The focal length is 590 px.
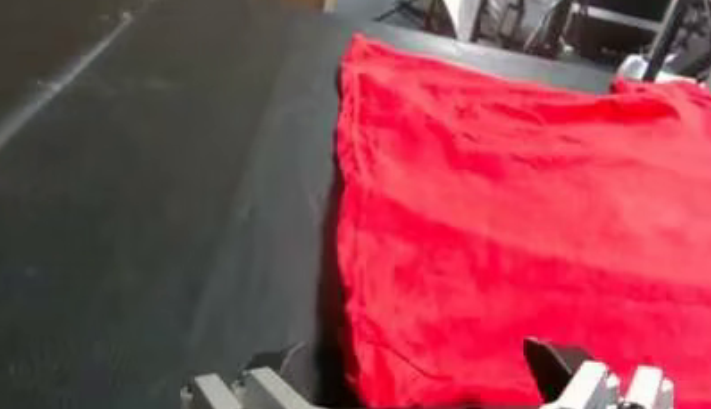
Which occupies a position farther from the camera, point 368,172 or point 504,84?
point 504,84

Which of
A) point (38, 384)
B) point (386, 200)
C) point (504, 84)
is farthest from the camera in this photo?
point (504, 84)

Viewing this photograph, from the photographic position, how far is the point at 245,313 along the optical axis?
0.27 meters

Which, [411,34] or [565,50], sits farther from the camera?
[565,50]

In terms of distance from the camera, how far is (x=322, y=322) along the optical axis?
273 millimetres

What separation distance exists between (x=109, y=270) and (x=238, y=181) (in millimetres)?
102

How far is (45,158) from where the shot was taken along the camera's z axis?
1.117ft

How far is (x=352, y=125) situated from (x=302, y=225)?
118mm

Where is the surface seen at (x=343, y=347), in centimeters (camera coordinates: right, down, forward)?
(-0.5, 6.3, 25.9)

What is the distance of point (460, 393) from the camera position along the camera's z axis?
0.782 ft

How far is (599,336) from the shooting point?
0.29 meters

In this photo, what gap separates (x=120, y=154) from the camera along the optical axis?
14.12 inches

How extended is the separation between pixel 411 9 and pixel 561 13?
5.642 ft

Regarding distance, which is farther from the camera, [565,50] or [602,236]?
[565,50]

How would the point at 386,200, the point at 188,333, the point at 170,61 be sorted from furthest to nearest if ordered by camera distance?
the point at 170,61
the point at 386,200
the point at 188,333

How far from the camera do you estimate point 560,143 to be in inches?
18.82

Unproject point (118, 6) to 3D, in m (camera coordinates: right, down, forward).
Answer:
(-0.219, -0.184, 0.563)

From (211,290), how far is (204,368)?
47mm

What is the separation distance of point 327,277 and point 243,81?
23.7 centimetres

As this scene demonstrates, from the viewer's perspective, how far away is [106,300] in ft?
0.85

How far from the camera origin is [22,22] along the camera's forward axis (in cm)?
48.9

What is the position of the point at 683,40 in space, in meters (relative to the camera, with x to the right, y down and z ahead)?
(1.786, -0.895, 3.082)
